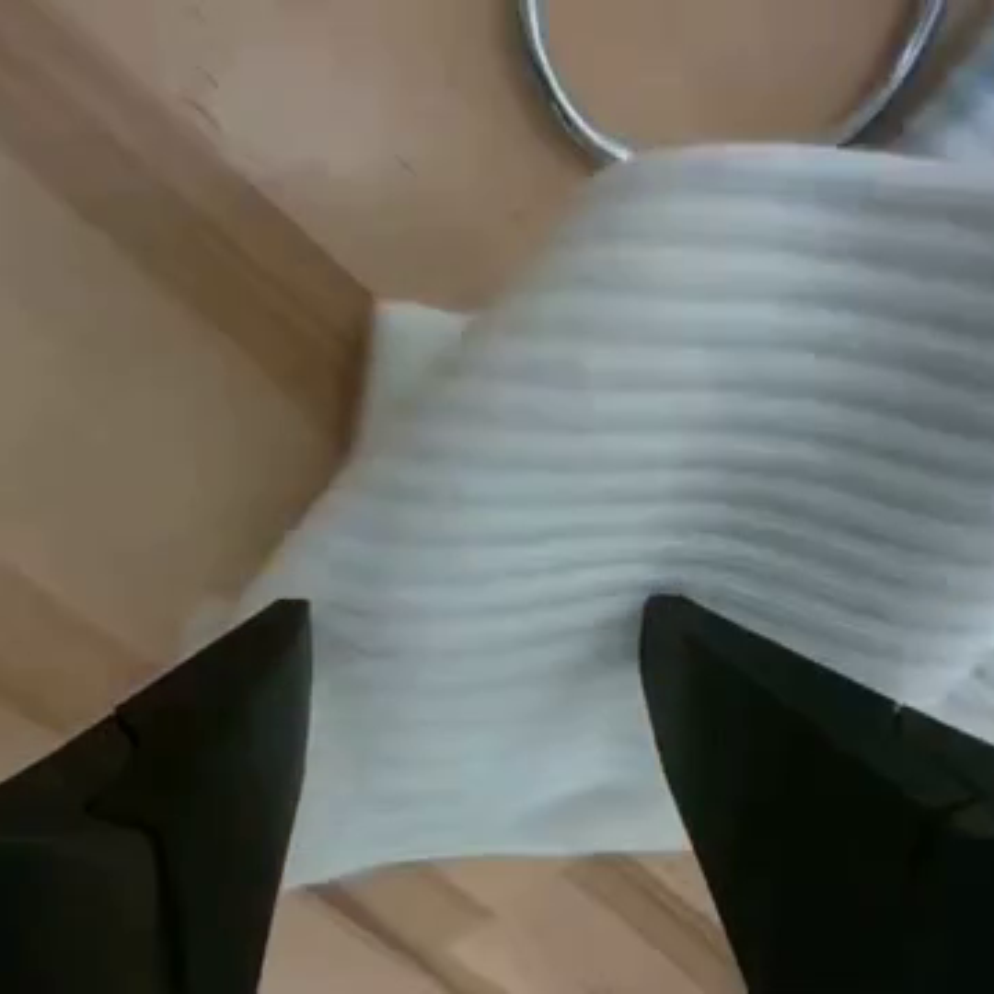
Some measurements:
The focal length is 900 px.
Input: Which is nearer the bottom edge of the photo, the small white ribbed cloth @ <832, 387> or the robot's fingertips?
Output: the robot's fingertips
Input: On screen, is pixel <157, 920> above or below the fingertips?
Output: below
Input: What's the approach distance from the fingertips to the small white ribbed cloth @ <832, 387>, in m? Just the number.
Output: 0.008
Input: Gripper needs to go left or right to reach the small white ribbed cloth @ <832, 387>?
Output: right
